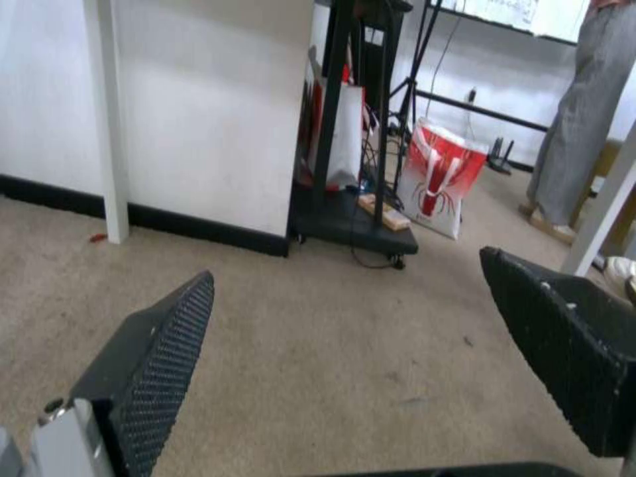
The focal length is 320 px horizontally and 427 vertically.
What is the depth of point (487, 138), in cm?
284.7
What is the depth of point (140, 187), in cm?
84.1
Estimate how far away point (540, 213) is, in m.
1.715
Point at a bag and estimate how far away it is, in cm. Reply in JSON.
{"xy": [444, 163], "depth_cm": 124.2}
